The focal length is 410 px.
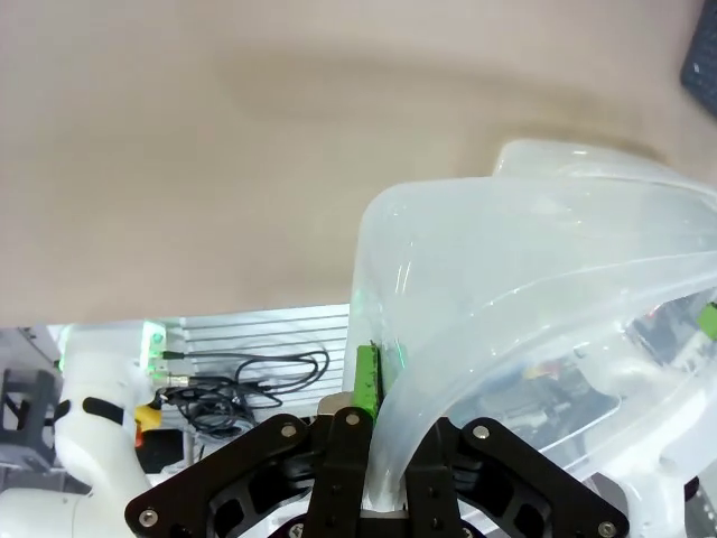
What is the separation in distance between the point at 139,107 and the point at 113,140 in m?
0.04

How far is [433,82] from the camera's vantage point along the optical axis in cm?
30.6

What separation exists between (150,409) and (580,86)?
0.83m

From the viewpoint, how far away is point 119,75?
238mm

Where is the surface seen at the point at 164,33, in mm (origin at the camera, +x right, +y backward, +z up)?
(-138, -230, 172)

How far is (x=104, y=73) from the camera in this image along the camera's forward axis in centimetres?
23.3

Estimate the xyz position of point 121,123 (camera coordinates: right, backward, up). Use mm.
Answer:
(-184, -263, 117)

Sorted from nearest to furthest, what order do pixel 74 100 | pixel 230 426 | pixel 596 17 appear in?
1. pixel 74 100
2. pixel 596 17
3. pixel 230 426

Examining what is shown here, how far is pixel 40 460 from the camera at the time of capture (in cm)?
132.6

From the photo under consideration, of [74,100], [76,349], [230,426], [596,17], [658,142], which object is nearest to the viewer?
[74,100]

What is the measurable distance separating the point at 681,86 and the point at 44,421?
2.42 metres

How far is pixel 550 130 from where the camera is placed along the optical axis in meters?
0.36

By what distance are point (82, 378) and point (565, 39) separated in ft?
2.18

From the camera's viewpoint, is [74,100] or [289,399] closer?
[74,100]

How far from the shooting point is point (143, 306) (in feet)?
1.26

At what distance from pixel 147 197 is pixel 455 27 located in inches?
11.46

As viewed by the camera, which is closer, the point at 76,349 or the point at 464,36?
the point at 464,36

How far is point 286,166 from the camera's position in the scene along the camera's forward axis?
0.33 meters

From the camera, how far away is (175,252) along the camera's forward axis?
354 mm

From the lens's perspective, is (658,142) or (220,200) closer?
(220,200)

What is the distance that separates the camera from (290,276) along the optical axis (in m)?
0.41

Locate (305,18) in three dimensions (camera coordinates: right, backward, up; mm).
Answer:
(-38, -251, 184)

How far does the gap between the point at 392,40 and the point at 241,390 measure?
2.084ft
